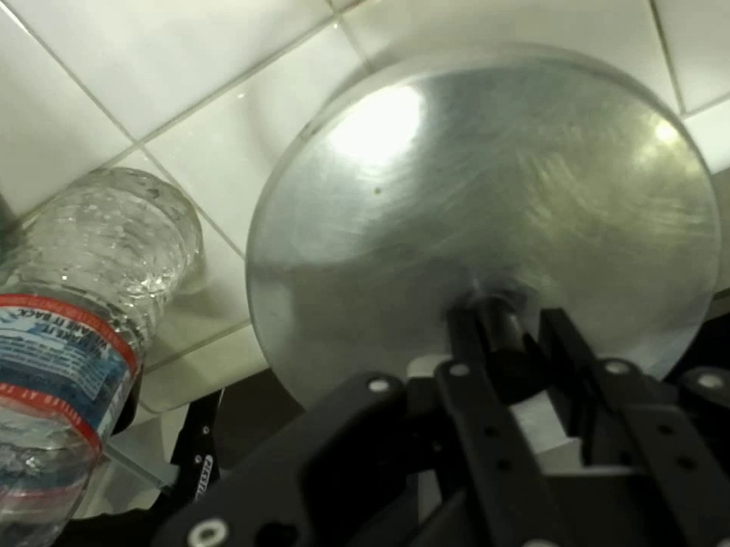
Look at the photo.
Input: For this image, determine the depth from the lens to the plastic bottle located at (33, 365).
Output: Somewhere near 18.8 centimeters.
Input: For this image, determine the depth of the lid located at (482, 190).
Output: Somewhere near 15.4 centimeters.
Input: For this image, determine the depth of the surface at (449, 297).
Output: Somewhere near 17.1 centimeters.
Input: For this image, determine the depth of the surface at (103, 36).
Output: Somewhere near 24.1 centimeters.
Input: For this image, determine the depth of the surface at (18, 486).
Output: Somewhere near 18.1 centimeters.
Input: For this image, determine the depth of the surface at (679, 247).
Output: Somewhere near 16.0 centimeters.
